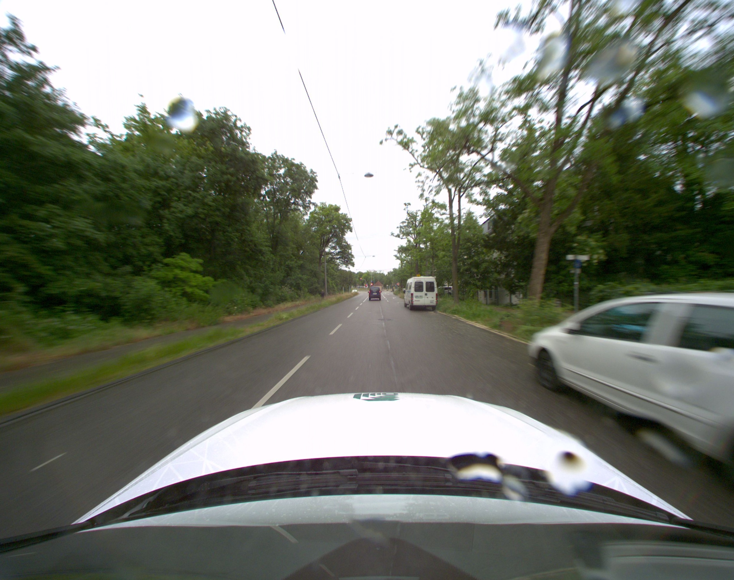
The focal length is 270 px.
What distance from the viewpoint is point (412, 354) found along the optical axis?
6.47m

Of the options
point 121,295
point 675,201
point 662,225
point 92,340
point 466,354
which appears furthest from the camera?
point 662,225

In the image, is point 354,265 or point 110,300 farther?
point 354,265

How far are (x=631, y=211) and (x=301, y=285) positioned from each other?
1416 inches

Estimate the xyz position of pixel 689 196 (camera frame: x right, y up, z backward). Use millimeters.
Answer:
(17934, 5120, -15500)

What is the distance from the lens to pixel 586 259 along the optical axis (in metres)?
15.2

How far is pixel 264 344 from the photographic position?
26.9 feet

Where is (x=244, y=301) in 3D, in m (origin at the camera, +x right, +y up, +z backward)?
(-9.78, -0.96, -21.08)

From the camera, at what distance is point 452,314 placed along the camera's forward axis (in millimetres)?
16323

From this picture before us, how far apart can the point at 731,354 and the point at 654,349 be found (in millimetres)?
530

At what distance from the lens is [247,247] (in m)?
22.2

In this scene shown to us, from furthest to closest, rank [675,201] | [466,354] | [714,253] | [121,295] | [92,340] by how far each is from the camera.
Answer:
[714,253]
[675,201]
[121,295]
[92,340]
[466,354]

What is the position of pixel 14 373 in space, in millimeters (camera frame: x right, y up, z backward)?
(-8354, -1969, -6413)

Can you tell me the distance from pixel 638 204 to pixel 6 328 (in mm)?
24945

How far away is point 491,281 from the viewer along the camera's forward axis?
27530 millimetres

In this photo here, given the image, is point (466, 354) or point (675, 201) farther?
point (675, 201)

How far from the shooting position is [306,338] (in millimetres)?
8882

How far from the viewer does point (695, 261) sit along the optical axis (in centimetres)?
1544

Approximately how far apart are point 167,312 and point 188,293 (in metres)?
3.16

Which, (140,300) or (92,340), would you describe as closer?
(92,340)

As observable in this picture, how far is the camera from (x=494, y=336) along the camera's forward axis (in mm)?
8925

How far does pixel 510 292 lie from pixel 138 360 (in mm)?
19419

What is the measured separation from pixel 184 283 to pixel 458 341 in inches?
709
